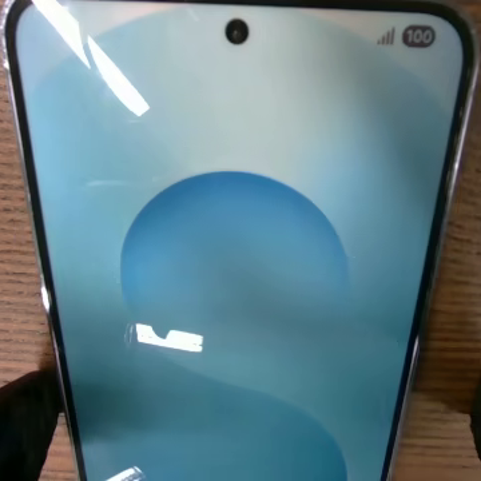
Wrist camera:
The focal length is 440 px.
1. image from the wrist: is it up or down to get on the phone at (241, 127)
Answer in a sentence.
Shift up, then it points at the phone at (241, 127).
